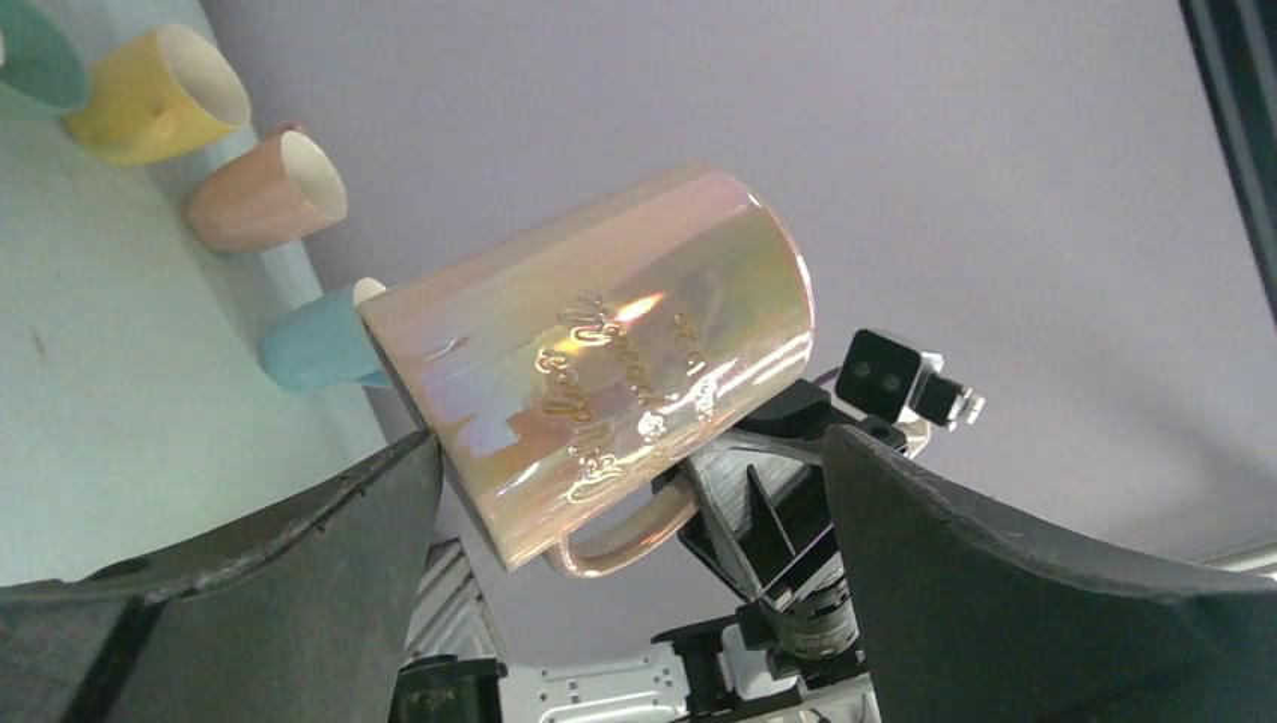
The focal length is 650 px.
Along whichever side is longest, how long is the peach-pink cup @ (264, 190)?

13.0 centimetres

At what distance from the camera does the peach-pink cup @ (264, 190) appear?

53.2 centimetres

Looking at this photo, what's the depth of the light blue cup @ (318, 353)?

56.6 centimetres

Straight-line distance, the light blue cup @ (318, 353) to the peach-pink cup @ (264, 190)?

14.2 centimetres

